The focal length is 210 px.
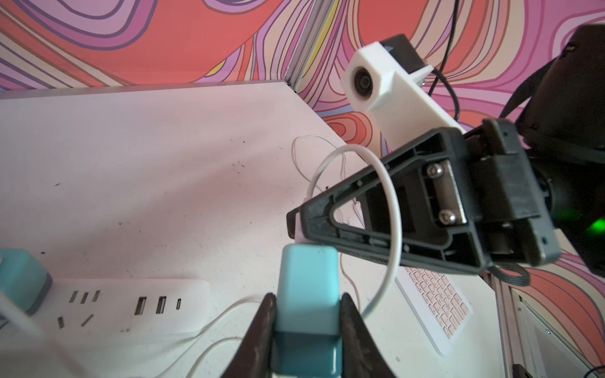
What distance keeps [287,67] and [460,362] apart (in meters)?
0.707

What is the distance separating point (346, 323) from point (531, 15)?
551mm

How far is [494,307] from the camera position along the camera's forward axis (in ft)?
1.427

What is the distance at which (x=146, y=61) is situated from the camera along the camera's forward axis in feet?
1.142

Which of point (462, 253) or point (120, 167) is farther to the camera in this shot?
point (120, 167)

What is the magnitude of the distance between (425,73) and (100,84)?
0.440 meters

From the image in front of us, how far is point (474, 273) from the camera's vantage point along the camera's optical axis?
0.101 metres

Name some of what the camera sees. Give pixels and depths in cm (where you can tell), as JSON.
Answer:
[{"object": "white cable", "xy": [389, 202]}, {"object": "teal charger block", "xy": [308, 288], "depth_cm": 8.9}]

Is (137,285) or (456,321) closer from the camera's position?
(137,285)

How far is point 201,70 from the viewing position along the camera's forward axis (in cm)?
43.0

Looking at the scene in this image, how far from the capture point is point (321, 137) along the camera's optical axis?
0.506 m

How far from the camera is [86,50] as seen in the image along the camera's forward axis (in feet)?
0.945

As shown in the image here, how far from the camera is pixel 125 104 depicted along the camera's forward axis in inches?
11.89

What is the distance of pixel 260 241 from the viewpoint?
0.903 ft

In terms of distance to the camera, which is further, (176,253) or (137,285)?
(176,253)

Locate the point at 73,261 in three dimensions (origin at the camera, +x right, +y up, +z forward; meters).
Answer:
(-0.199, -0.061, 0.182)

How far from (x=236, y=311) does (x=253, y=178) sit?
0.176 metres

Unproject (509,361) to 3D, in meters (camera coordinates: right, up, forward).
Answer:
(0.357, -0.285, 0.365)
